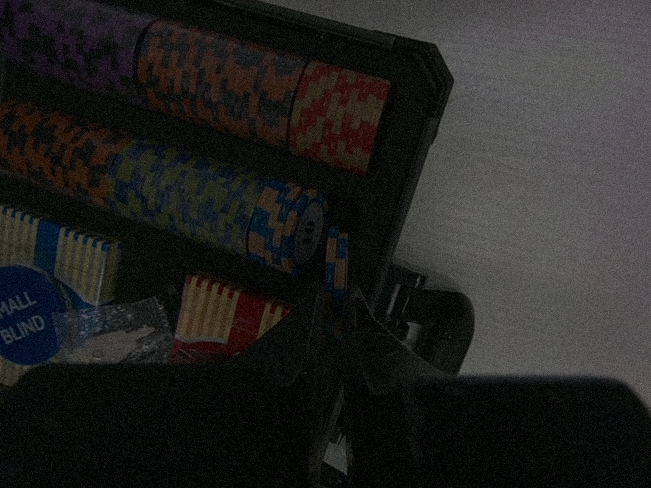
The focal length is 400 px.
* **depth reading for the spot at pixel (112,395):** 1.3 inches.
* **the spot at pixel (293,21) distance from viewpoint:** 6.4 inches.
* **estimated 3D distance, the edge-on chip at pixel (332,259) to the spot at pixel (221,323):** 2.8 inches.
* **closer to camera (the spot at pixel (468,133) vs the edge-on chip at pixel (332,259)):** The edge-on chip at pixel (332,259).
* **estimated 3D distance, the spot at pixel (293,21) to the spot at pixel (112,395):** 6.6 inches.
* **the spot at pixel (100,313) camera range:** 7.1 inches.
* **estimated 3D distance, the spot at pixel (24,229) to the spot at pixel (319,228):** 5.7 inches.
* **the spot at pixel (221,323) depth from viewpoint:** 7.1 inches.
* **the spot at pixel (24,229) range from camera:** 7.5 inches.
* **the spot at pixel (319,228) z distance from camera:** 6.8 inches.
